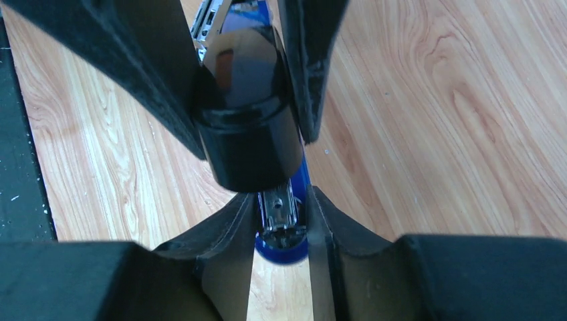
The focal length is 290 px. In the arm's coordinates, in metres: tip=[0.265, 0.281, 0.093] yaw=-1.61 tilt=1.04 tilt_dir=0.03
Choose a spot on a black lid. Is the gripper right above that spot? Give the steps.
Black lid: pixel (245, 133)
Going straight down, the gripper lands at: (269, 193)
Offset right in the picture ≈ 0.010 m (as if seen from straight overhead; perspective puts the point's pixel left of the landing spot)
Offset up in the picture ≈ 0.011 m
Picture right, in the arm's axes = (cos(yaw), sin(yaw)) = (cos(-1.61), sin(-1.61)) = (-0.039, -0.999)
Picture up, in the arm's axes = (-sin(yaw), cos(yaw)) = (0.999, -0.039)
Move = offset right × picture right + offset up × picture up = 0.010 × (-0.039, -0.999) + 0.011 × (0.999, -0.039) = (0.011, -0.010) m
Goal = tip + move = (0.265, 0.281) + (0.011, -0.010) = (0.276, 0.271) m
Length of the move = √(0.011² + (-0.010)²) = 0.015 m
Lined up (within 0.02 m)? 0.015 < 0.02, so yes
